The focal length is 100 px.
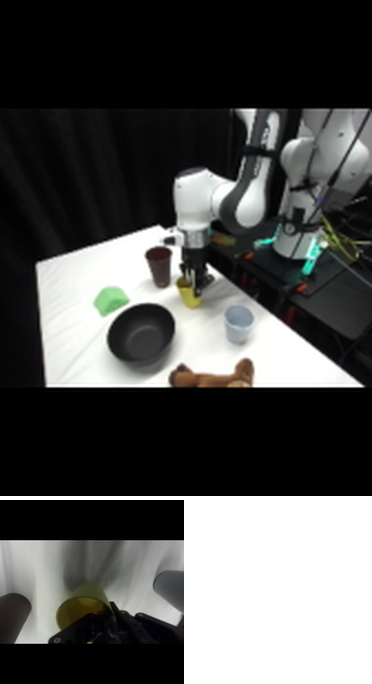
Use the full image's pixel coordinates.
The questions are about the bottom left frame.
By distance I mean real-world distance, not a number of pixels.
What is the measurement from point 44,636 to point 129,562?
9.78 inches

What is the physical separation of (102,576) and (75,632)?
133 mm

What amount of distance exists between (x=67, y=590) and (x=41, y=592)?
0.167ft

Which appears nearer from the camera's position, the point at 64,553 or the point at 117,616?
the point at 117,616

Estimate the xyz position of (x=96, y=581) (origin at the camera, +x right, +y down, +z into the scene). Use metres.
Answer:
(0.008, -0.023, 0.201)

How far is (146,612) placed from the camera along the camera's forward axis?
243 millimetres

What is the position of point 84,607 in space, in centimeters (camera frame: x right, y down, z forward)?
(-1.6, 2.8, 19.6)

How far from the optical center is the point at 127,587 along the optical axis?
21.4cm

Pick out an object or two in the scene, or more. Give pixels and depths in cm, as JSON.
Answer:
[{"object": "yellow cup", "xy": [82, 608], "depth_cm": 19.2}, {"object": "dark maroon cup", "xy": [12, 616], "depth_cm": 15.6}, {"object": "pale blue-grey cup", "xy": [170, 587], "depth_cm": 17.3}]

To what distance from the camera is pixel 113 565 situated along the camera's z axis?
19.3 centimetres

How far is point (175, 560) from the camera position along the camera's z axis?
0.205 metres

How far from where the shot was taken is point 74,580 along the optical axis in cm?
19.5

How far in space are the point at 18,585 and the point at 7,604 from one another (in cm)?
4.1

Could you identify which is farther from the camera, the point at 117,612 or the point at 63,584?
the point at 63,584

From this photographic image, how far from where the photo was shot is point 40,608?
0.207 m

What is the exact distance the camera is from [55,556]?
0.576 feet

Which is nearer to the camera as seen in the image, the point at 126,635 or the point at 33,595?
the point at 126,635

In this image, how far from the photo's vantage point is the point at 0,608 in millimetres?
149
